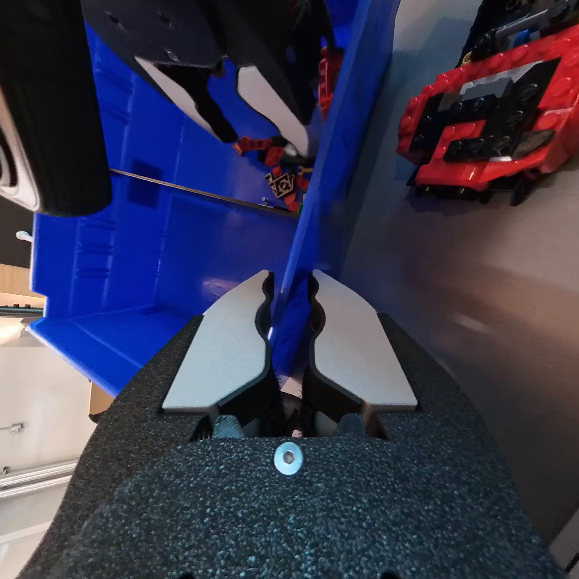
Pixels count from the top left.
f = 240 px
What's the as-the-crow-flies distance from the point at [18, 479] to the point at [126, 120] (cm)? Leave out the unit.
626.2
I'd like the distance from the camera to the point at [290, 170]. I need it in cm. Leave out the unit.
20.0
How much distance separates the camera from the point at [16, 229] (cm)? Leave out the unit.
27.6
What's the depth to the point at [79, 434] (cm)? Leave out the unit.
414.2
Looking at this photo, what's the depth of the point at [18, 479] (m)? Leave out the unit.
3.788
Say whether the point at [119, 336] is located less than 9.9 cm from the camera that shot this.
No
